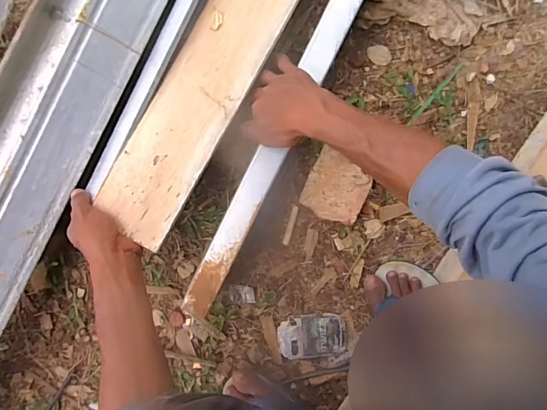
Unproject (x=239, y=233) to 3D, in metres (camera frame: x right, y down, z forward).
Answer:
(-0.042, 0.038, 0.504)

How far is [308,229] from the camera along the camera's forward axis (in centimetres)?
58.8

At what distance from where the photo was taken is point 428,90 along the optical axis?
1.906ft

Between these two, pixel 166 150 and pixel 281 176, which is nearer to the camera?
pixel 166 150

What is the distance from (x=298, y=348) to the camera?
0.590 m

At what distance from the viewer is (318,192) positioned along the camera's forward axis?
0.554 meters

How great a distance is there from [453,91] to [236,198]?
354 millimetres

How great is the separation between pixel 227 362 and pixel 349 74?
472 millimetres

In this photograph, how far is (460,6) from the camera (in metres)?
0.561

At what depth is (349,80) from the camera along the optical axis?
23.33 inches

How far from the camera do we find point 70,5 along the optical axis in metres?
0.548

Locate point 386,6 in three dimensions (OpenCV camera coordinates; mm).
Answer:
(162, -280, 576)

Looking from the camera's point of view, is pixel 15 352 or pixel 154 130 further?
pixel 15 352

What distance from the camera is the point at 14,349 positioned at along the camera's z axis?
0.605 metres

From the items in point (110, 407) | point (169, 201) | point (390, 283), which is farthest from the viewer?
point (390, 283)

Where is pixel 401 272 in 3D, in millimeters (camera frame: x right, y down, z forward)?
(189, 100, 562)

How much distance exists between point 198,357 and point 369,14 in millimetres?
567

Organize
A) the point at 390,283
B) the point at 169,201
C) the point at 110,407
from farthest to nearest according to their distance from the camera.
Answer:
the point at 390,283
the point at 169,201
the point at 110,407

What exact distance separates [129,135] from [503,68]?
1.709 feet

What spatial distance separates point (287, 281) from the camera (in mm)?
592

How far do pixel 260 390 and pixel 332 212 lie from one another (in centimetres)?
29.2

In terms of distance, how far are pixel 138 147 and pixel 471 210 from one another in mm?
381

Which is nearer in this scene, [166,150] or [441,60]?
[166,150]
